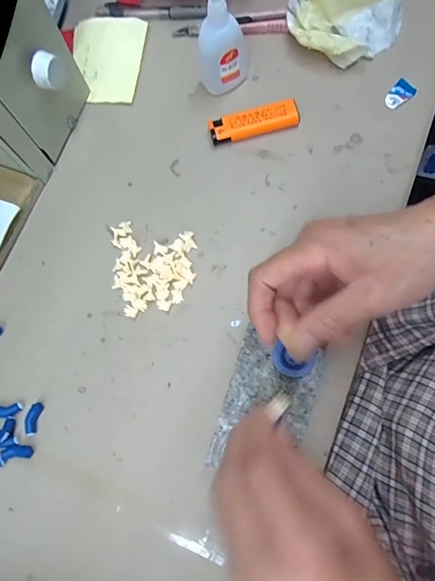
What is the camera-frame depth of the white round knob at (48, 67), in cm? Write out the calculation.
Edges: (45, 50), (45, 90)
Actual span parallel to the image plane ≈ 3.0 cm
Span in pixels = 90 - 50 = 40 px
Focal length ≈ 400 px
Depth = focal length · actual span / span in pixels = 400 · 3.0 / 40 = 30.0 cm
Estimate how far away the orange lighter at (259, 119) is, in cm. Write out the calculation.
Edges: (210, 134), (298, 111)
Actual span parallel to the image plane ≈ 8.3 cm
Span in pixels = √((298 - 210)² + (134 - 111)²) = 91 px
Depth = focal length · actual span / span in pixels = 400 · 8.3 / 91 = 36.5 cm
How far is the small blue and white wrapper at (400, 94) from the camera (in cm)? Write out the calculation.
Edges: (410, 83), (387, 107)
Actual span parallel to the image plane ≈ 3.1 cm
Span in pixels = √((410 - 387)² + (107 - 83)²) = 33 px
Depth = focal length · actual span / span in pixels = 400 · 3.1 / 33 = 37.6 cm
